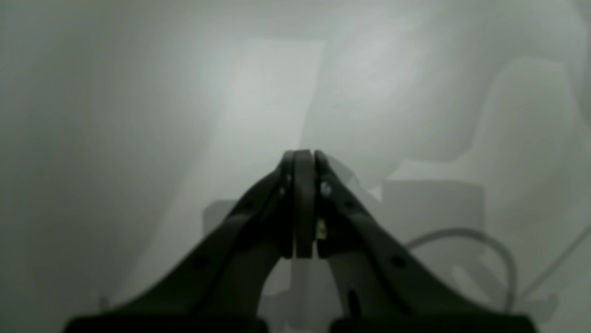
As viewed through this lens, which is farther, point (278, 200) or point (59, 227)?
point (59, 227)

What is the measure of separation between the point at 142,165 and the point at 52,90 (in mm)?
64

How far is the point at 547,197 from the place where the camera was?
4.10 inches

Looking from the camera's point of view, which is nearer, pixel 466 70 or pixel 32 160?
pixel 466 70

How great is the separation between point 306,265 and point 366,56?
10.0cm

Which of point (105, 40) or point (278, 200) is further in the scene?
point (105, 40)

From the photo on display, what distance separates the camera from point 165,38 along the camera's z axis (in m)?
0.117

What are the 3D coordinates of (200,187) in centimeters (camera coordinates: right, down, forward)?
(-5.0, 0.9, 12.4)

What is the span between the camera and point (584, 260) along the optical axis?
106mm

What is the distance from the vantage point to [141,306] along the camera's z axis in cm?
4.9

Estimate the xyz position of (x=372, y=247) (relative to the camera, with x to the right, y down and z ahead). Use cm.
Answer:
(1.8, 2.0, 6.4)

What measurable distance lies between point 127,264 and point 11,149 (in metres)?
0.094

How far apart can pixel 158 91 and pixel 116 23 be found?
0.128 ft

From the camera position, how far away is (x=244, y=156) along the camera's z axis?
11.9cm

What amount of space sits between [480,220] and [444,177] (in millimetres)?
25

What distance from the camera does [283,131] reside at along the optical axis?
116mm

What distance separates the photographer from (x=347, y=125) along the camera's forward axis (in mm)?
111

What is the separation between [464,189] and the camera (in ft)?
0.354

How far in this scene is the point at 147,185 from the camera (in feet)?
0.423

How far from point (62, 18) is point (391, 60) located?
0.528ft

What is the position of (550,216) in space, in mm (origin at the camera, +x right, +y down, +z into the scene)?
(106, 20, 105)
